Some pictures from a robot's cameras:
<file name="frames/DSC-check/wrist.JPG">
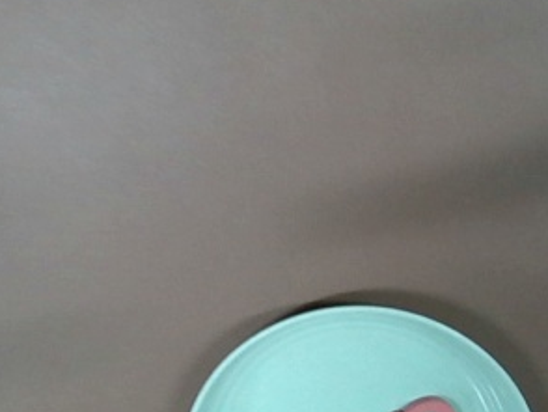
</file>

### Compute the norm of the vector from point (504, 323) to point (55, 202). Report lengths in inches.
10

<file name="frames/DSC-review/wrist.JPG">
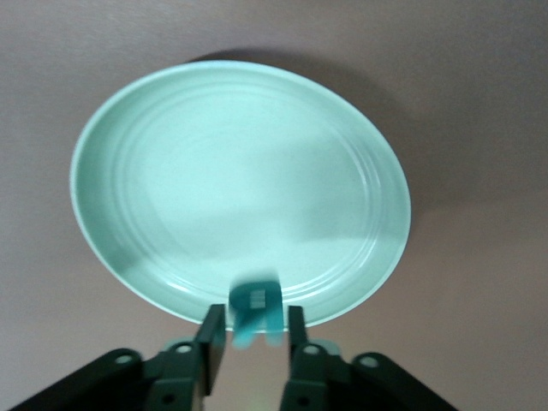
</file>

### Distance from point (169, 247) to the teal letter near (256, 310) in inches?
3

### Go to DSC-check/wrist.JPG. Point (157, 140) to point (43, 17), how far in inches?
3

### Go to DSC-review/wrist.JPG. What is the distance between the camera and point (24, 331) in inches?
13

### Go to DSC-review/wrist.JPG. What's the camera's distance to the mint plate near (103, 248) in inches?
9

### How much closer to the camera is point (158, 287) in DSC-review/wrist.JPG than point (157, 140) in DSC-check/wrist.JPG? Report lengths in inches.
6

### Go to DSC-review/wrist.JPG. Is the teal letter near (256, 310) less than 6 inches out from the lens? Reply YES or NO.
NO

